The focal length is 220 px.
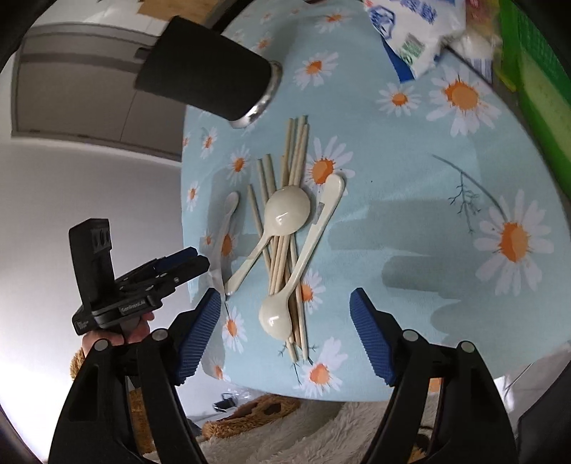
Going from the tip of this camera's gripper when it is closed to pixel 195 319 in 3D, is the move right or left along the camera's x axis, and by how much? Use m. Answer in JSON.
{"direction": "left", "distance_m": 0.039}

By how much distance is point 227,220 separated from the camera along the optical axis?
273 mm

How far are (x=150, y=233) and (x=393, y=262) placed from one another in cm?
155.4

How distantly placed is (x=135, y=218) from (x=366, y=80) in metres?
1.571

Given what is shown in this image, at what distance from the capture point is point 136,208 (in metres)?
1.295

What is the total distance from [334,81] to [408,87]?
0.078 meters

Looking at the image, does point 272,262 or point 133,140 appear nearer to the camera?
point 272,262

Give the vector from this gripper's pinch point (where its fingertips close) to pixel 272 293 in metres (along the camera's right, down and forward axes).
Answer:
(-0.010, 0.015, 0.064)

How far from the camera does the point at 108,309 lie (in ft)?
0.472

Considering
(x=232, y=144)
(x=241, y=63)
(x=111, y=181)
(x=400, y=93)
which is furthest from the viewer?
(x=111, y=181)

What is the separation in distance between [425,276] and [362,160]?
0.312ft

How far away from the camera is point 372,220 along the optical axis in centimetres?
14.4

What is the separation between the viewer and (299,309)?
180mm

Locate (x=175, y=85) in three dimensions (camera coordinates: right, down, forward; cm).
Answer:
(-12.1, -16.9, 18.0)

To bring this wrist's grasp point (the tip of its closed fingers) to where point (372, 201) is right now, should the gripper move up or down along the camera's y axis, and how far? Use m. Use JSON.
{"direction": "up", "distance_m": 0.062}

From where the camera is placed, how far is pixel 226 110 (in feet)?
0.804

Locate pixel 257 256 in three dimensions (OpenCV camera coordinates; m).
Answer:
(-0.026, 0.020, 0.222)

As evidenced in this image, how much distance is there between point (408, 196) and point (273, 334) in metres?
0.161

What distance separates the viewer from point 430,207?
115 mm

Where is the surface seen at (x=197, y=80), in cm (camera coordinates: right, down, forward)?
(-9.5, -17.3, 18.4)

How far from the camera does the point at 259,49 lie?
274mm

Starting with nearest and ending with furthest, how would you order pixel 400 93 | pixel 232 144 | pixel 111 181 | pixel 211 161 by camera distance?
pixel 400 93 → pixel 232 144 → pixel 211 161 → pixel 111 181

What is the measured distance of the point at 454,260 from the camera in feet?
0.334

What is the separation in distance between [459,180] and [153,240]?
1590mm

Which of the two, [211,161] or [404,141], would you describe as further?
[211,161]

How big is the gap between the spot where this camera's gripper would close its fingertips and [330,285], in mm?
50

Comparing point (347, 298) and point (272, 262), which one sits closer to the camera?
point (347, 298)
